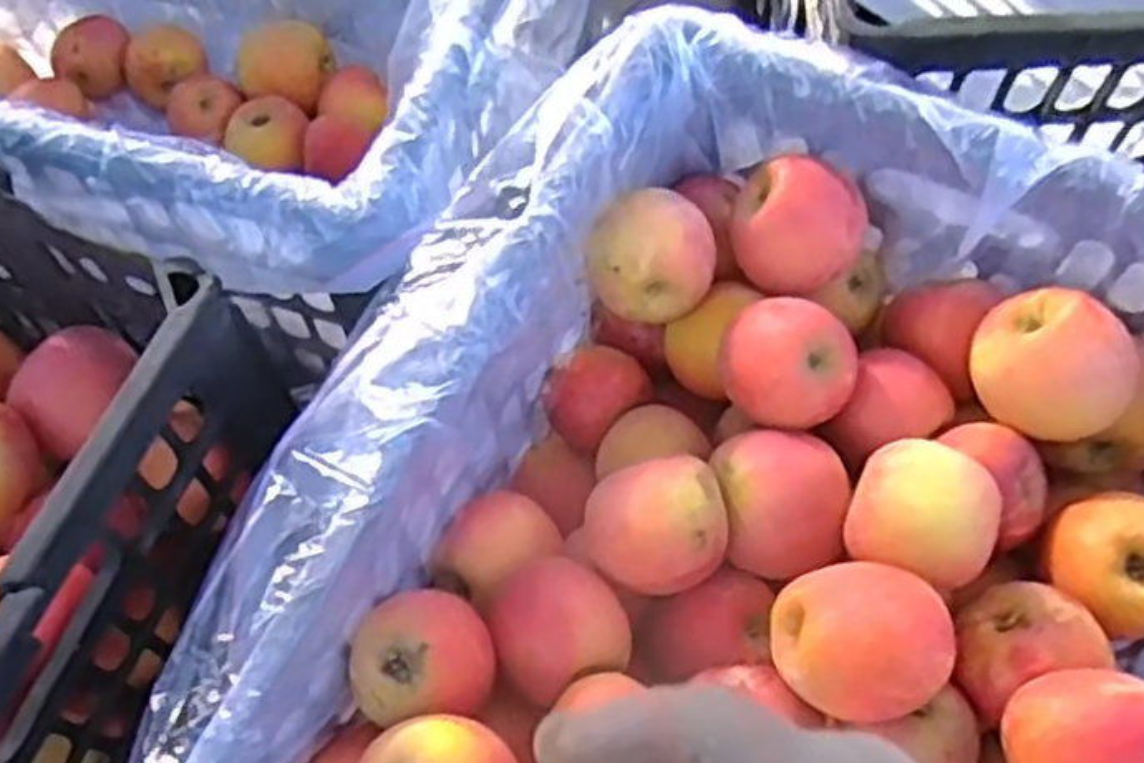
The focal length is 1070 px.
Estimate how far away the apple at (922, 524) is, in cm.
44.8
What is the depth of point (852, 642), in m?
0.398
